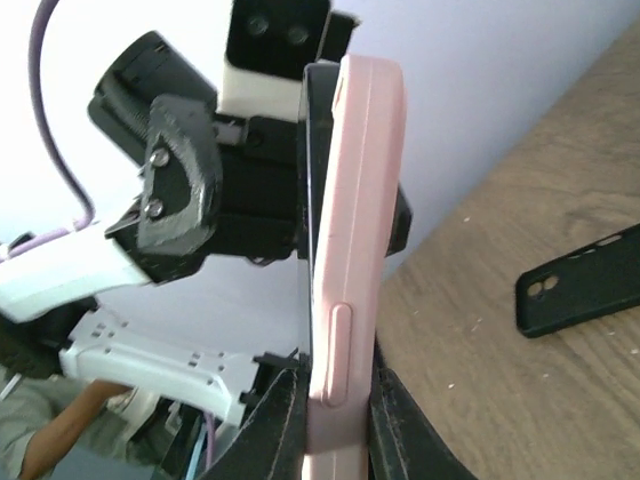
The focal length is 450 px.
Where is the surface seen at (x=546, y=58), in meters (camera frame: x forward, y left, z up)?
(0.679, -0.355, 0.283)

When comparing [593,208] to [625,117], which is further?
[625,117]

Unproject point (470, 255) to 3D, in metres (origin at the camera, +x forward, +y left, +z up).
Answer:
(0.575, -0.195, -0.020)

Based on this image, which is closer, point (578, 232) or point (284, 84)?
point (284, 84)

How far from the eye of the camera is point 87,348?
1.482ft

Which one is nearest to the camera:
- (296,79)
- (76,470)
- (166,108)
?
(166,108)

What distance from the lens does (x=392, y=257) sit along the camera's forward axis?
2.587 ft

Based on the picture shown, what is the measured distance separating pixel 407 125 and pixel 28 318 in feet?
1.845

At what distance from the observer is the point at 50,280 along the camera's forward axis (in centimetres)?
38.5

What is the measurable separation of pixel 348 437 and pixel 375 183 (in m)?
0.045

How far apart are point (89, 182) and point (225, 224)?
1.913ft

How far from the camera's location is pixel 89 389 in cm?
120.6

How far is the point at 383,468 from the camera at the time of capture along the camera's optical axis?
0.062 metres

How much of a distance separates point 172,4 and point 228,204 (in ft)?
1.701

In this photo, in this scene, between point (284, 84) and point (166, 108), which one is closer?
point (166, 108)

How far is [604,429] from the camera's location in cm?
31.4

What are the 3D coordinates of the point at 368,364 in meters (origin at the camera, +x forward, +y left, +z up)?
(0.079, -0.009, -0.022)

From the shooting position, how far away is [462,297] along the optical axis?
1.762ft

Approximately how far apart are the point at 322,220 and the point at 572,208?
482 millimetres

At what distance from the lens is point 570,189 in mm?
495

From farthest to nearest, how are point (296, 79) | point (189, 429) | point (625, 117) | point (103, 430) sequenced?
point (103, 430), point (189, 429), point (625, 117), point (296, 79)

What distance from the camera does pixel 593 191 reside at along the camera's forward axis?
0.462m

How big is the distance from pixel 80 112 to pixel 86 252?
0.393m
